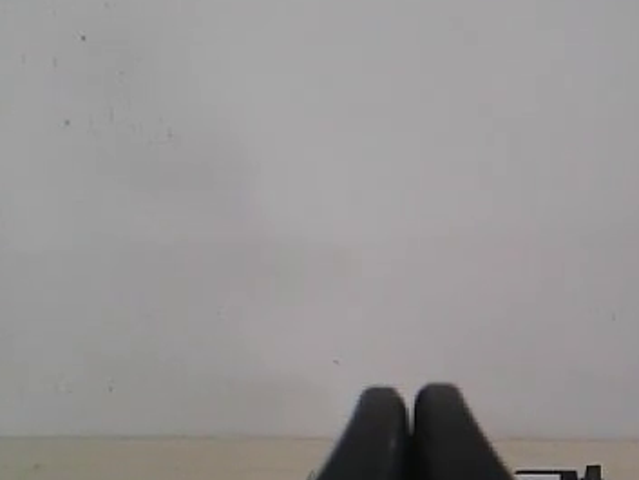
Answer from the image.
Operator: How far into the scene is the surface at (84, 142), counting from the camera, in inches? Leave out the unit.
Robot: 30.0
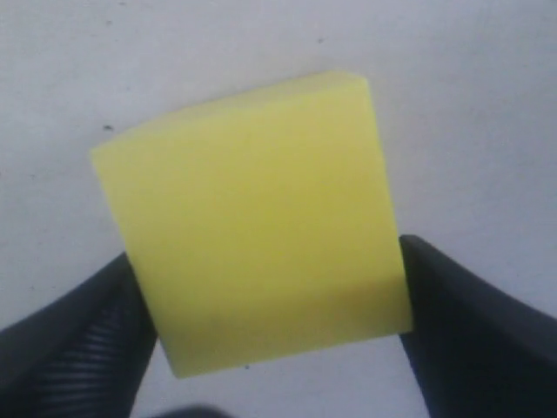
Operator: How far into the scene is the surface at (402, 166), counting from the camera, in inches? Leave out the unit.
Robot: 5.9
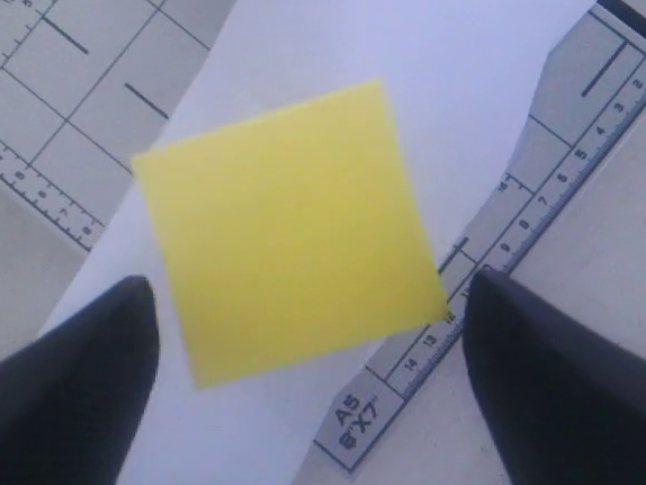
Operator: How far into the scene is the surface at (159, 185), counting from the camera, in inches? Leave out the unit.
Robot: 4.9
